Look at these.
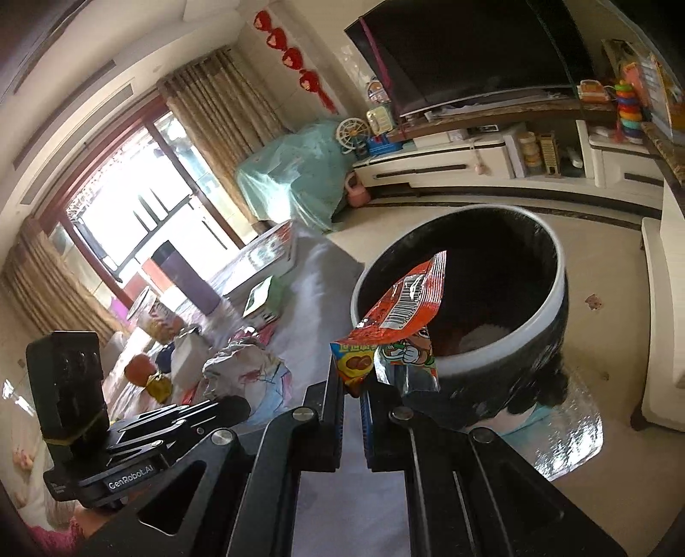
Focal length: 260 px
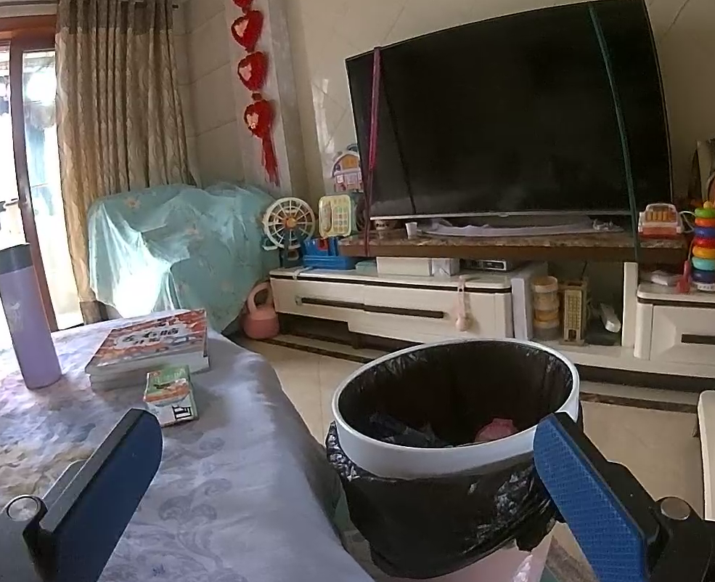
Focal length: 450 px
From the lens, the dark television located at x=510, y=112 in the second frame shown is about 1.36 m away.
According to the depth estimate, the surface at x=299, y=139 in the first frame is 1.78 m from the camera.
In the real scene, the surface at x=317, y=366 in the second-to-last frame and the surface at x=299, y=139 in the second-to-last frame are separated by 2.02 m, point to point.
